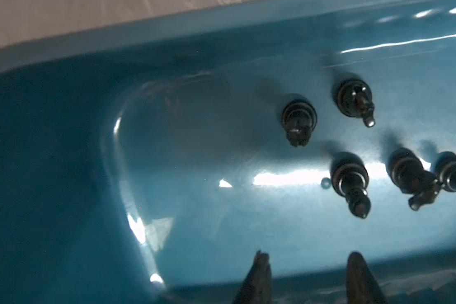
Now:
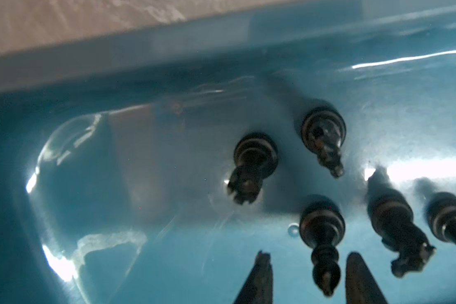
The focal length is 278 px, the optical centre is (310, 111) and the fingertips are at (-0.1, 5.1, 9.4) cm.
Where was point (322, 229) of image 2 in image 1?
[352, 176]
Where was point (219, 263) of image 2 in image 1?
[262, 211]
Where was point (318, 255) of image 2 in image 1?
[350, 194]
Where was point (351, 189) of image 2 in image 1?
[373, 147]
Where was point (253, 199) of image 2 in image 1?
[303, 144]
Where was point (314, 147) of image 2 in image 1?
[353, 102]
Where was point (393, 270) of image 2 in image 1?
[411, 205]
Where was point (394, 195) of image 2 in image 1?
[408, 153]
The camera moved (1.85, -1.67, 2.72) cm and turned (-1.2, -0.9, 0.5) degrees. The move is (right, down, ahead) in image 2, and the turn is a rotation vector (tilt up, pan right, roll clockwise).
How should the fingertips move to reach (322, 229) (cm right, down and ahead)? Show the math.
In image 1: (352, 176)
Lens distortion: small
Corrected for the turn = (352, 176) rotated by (1.2, 0.9, -0.5) degrees = (357, 170)
Shift in y = 170 − 229 = -59 px
Pixels from centre = 170 − 111 = 59 px
Depth = (focal length × move down − pixels from centre × move ahead) / shift = (278 × (-1.67) − 59 × 2.72) / (-59) = (-464.26 − 160.48) / (-59) = -624.74 / (-59) = 10.6 cm
Right of the camera ≈ 0.5 cm
Down from the camera ≈ 4.2 cm
From the fingertips = (right, down, depth) − fingertips = (0.5, 4.2, 10.6) − (-0.1, 5.1, 9.4) = (0.6, -0.9, 1.2) cm
Would closing now pinch that exact spot? maybe
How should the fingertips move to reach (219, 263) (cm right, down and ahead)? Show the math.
In image 1: (262, 211)
Lens distortion: small
Corrected for the turn = (262, 211) rotated by (1.2, 0.9, -0.5) degrees = (268, 205)
Shift in y = 205 − 263 = -58 px
Pixels from centre = 205 − 111 = 94 px
Depth = (focal length × move down − pixels from centre × move ahead) / shift = (278 × (-1.67) − 94 × 2.72) / (-58) = (-464.26 − 255.68) / (-58) = -719.94 / (-58) = 12.4 cm
Right of the camera ≈ -4.0 cm
Down from the camera ≈ 6.4 cm
From the fingertips = (right, down, depth) − fingertips = (-4.0, 6.4, 12.4) − (-0.1, 5.1, 9.4) = (-3.9, 1.3, 3.0) cm
Would closing now pinch that exact spot? no
